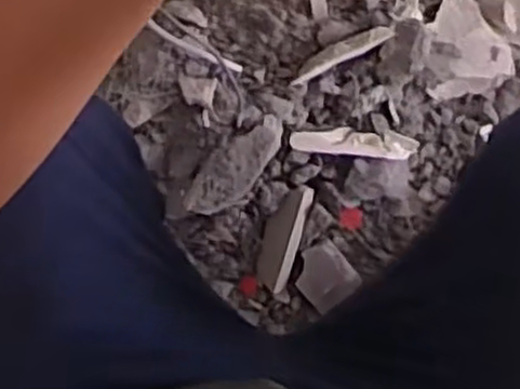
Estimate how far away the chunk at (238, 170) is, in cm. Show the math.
Edge pixels: (271, 115), (200, 214)
Physical size ≈ 13.0 cm
Size in the image = √((271 − 200)² + (214 − 115)²) = 122 px
Focal length ≈ 810 px
Distance from the camera = focal length × physical size / size in the image = 810 × 13.0 / 122 = 86.3 cm
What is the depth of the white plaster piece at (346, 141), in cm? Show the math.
Edge pixels: (289, 139), (420, 146)
Physical size ≈ 14.5 cm
Size in the image = √((420 − 289)² + (146 − 139)²) = 131 px
Distance from the camera = focal length × physical size / size in the image = 810 × 14.5 / 131 = 89.7 cm
